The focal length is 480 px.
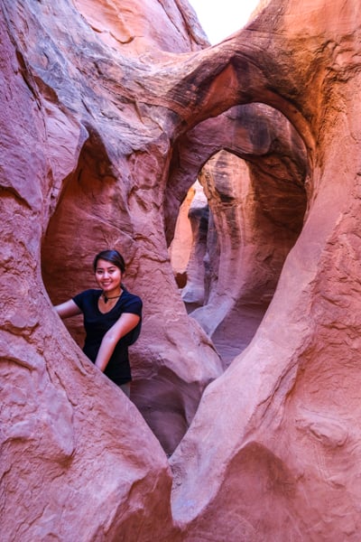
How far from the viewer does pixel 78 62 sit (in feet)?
13.4

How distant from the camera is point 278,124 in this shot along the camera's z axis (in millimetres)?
5938

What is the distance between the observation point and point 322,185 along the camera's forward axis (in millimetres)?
3393

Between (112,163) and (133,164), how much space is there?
0.40 metres

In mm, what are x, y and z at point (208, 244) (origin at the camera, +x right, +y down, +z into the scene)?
(516, -499, 9023)

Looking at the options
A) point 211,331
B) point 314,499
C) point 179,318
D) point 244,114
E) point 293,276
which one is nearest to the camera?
point 314,499

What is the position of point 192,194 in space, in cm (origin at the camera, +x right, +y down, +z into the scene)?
(37, -229, 1442)

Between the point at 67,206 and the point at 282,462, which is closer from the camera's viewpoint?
the point at 282,462

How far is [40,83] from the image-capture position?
313 centimetres

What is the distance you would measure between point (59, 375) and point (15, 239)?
563 mm

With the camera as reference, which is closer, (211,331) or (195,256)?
(211,331)

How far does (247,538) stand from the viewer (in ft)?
8.45

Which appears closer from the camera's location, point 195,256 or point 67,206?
point 67,206

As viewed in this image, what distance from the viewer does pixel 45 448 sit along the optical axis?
174 cm

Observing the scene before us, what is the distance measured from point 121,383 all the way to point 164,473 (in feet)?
1.70

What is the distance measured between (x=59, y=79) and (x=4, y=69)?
1526 millimetres

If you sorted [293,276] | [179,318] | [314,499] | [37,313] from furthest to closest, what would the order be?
[179,318] → [293,276] → [314,499] → [37,313]

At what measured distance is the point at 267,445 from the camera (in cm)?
268

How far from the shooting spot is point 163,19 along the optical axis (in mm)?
5934

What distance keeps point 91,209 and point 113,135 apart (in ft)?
2.37

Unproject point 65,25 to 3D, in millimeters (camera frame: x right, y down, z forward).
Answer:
(-990, -2109, 4141)

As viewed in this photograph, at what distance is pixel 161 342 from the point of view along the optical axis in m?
3.76

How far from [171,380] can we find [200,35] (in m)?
4.98
